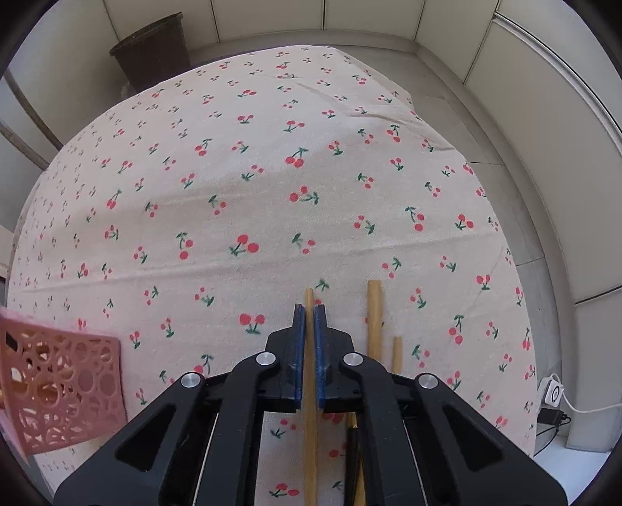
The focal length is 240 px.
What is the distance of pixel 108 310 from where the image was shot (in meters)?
0.12

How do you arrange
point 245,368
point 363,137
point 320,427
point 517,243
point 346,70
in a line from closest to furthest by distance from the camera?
1. point 245,368
2. point 320,427
3. point 363,137
4. point 346,70
5. point 517,243

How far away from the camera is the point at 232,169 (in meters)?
0.15

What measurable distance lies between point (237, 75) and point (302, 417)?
0.30m

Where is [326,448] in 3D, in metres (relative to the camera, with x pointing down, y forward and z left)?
(0.108, 0.101, -0.008)

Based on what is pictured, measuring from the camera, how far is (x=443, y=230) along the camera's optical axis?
0.15 meters

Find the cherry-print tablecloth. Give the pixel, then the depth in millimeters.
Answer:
(272, 175), 149 millimeters

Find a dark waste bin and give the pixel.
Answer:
(152, 51)

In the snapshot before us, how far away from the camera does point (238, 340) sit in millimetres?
122

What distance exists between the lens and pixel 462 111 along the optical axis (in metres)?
0.60

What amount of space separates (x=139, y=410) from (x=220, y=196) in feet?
0.52

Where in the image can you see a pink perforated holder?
(58, 389)

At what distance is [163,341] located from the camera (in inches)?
4.72

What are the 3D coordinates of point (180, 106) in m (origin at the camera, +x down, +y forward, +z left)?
(-0.149, 0.182, 0.131)

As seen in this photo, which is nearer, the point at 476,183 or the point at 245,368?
the point at 245,368

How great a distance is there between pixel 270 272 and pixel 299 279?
0.02 meters

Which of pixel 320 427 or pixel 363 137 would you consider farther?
pixel 363 137

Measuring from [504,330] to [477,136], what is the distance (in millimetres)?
723

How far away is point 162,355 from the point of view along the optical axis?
0.12 m

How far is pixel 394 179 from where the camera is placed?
15.7 centimetres
